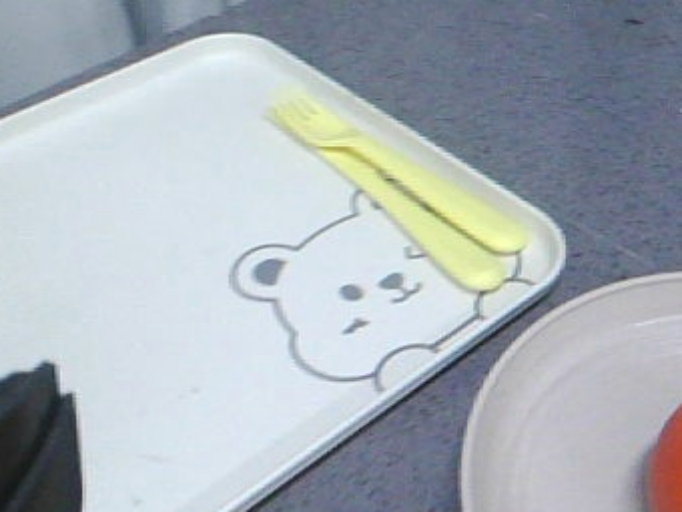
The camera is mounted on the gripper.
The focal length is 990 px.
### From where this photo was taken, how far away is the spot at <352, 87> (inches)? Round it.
I'd estimate 22 in.

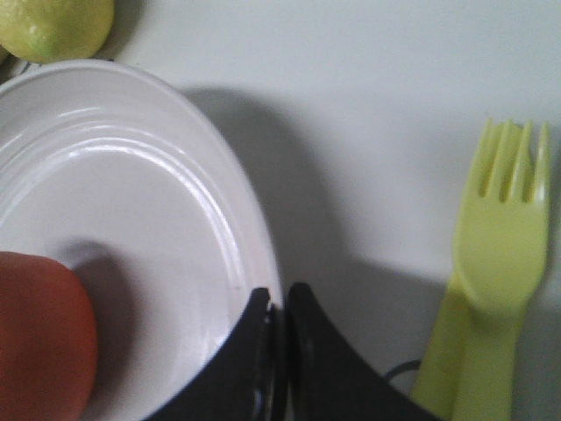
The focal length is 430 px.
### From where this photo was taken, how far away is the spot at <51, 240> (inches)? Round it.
I'd estimate 7 in.

